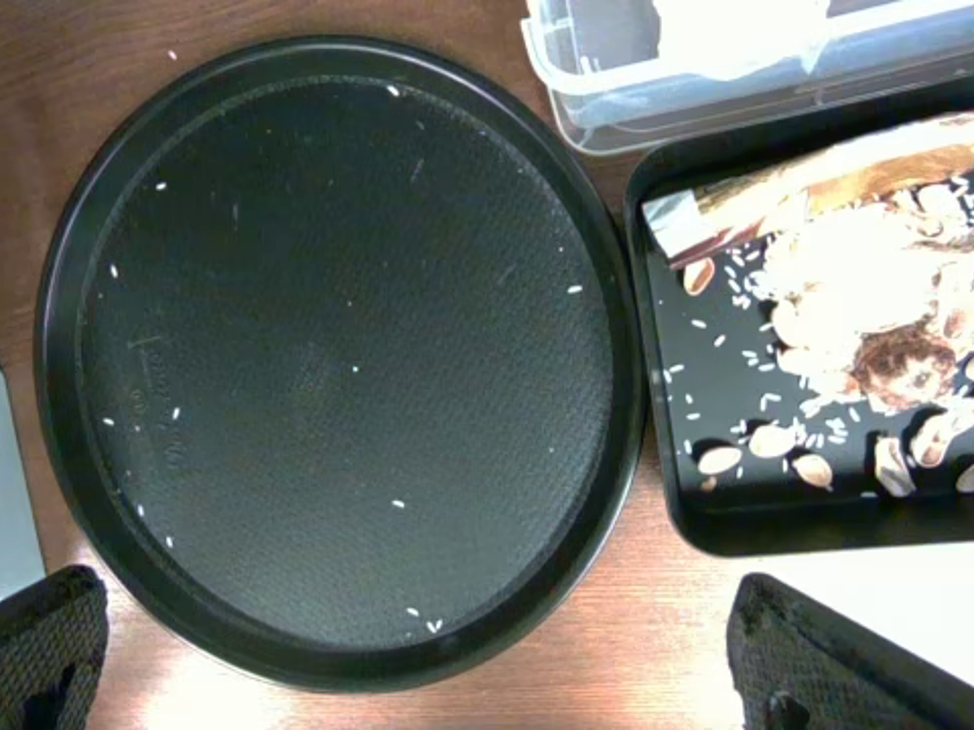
Input: how far to the black tray located at (x=759, y=516) from the fingertips
Output: 27.8 centimeters
